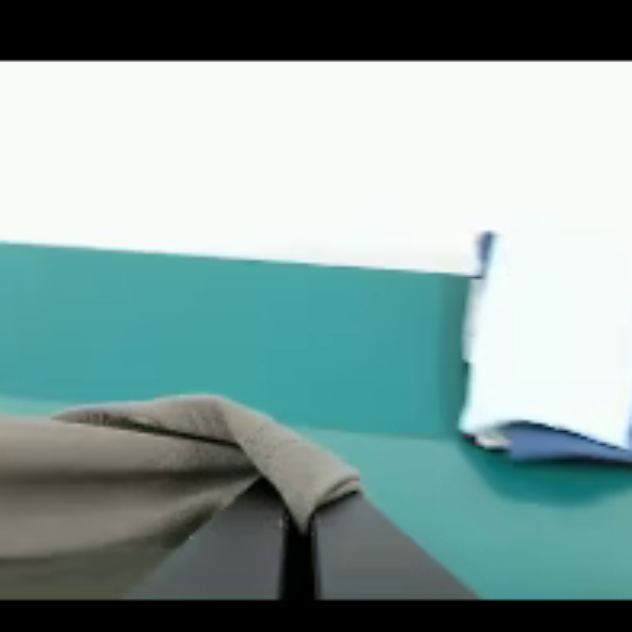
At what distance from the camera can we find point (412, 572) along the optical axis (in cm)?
11.3

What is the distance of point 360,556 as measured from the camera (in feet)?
0.384

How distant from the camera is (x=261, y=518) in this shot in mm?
132

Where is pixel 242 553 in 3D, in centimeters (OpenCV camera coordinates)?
(-1.2, 3.8, 11.5)

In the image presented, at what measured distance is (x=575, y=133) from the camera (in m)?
1.023

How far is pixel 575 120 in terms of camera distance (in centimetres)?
101.7

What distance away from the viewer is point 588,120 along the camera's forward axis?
1.017 metres

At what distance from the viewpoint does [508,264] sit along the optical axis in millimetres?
909

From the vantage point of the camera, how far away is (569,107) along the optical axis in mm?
1012

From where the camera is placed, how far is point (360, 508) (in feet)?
0.461
